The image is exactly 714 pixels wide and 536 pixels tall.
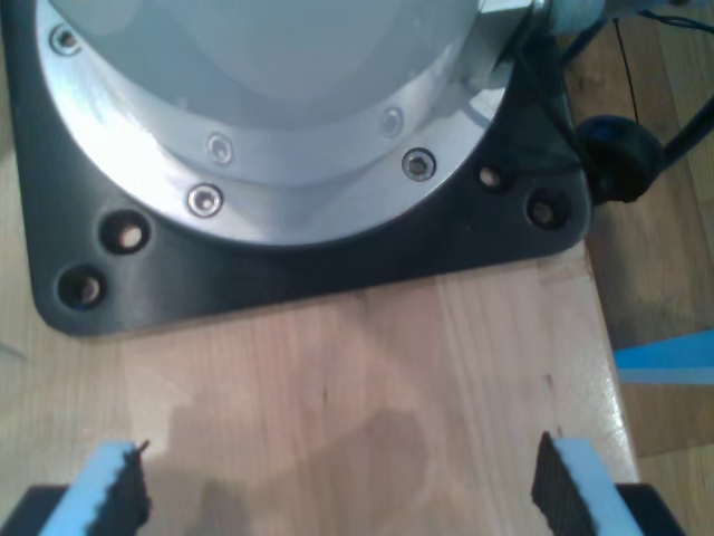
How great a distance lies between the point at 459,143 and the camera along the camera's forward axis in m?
0.17

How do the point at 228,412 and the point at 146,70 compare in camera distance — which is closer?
the point at 146,70

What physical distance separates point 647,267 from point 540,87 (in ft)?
3.09

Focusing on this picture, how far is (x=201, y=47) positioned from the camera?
4.38 inches

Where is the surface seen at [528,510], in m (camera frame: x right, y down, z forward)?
(0.044, 0.062, 0.179)

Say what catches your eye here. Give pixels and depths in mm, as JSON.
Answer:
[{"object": "black arm base plate", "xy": [301, 257], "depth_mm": 181}]

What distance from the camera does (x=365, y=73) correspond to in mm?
126

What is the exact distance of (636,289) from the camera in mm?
1031

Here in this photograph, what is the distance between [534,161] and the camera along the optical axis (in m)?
0.19

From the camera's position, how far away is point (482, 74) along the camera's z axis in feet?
0.56

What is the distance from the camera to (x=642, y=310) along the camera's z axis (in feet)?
3.37

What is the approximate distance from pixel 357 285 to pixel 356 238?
13mm

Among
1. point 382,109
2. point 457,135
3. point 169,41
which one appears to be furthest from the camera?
point 457,135

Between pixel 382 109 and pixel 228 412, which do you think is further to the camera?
pixel 228 412

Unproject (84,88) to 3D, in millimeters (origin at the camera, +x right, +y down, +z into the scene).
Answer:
(-68, -46, 171)

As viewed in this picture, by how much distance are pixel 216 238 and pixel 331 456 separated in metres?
0.06

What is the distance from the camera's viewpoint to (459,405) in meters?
0.18

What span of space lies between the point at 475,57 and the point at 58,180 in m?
0.11
